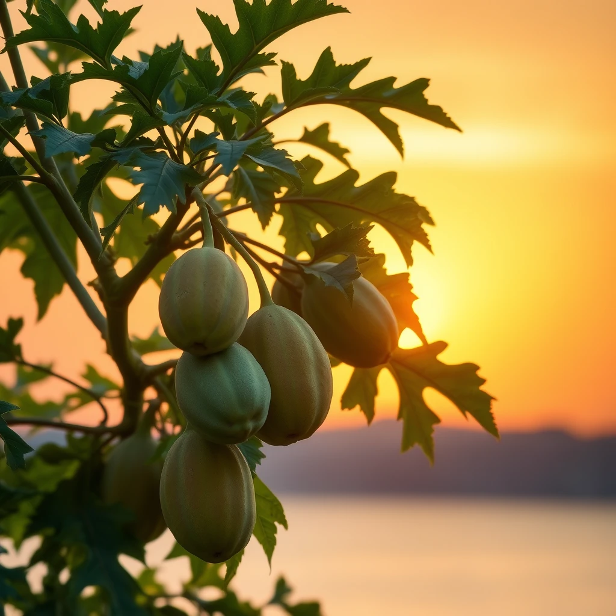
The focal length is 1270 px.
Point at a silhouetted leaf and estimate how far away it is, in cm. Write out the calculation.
Pixel: (360, 97)
Endpoints: (281, 74), (459, 129)
Size in the image = sqrt((459 - 281)^2 + (129 - 74)^2) = 186 px
True size: about 20.0 cm
Distance = focal length * true size / size in the image = 1270 * 20.0 / 186 = 136.6 cm
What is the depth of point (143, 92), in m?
1.175
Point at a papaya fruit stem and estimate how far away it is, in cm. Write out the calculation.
Pixel: (237, 246)
Endpoints: (195, 188), (273, 303)
Size in the image = sqrt((273 - 195)^2 + (303 - 188)^2) = 139 px
True size: about 13.7 cm
Distance = focal length * true size / size in the image = 1270 * 13.7 / 139 = 125.2 cm
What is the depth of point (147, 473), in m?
1.523
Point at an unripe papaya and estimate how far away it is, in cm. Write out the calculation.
Pixel: (290, 373)
Endpoints: (273, 304), (304, 438)
Size in the image = sqrt((304 - 273)^2 + (438 - 304)^2) = 138 px
True size: about 12.9 cm
Distance = focal length * true size / size in the image = 1270 * 12.9 / 138 = 118.7 cm
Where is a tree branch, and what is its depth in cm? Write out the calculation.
Pixel: (59, 257)
Endpoints: (17, 183), (105, 335)
Size in the image = sqrt((105 - 17)^2 + (335 - 183)^2) = 176 px
True size: about 21.8 cm
Distance = focal length * true size / size in the image = 1270 * 21.8 / 176 = 157.3 cm
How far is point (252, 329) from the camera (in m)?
1.222
